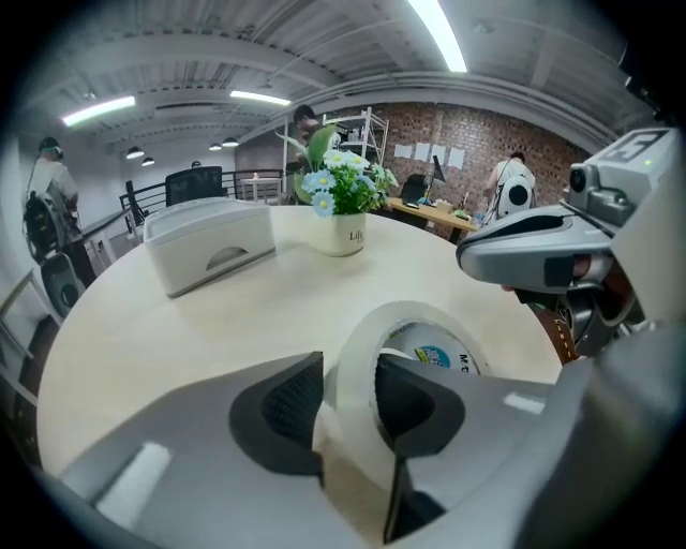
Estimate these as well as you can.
What's the depth to point (268, 331)?
A: 150 millimeters
B: 492 millimeters
C: 83 millimeters
D: 272 millimeters
A
Give an estimate of the distance between point (200, 195) and point (268, 331).
A: 1413 millimeters
B: 2220 millimeters
A
So how far away from us is point (304, 273) in this picture?
A: 76 millimeters
B: 240 millimeters
C: 111 millimeters
D: 163 millimeters
B
What's the range from the camera to point (243, 224)?
A: 111 millimeters
B: 30 millimeters
C: 214 millimeters
D: 57 millimeters
C
Give the depth of point (200, 195) relative to the camera.
A: 164 millimeters
B: 913 millimeters
C: 291 millimeters
D: 515 millimeters
B
whether point (263, 315) is farther from the viewer than point (213, 152)
A: No
B: Yes
A
Looking at this photo, what's the depth of point (444, 297)?
A: 229 millimeters
B: 1604 millimeters
C: 838 millimeters
D: 438 millimeters
A
How far off is point (213, 152) from point (444, 297)?
A: 6169 millimeters
B: 3531 millimeters
C: 2021 millimeters
A
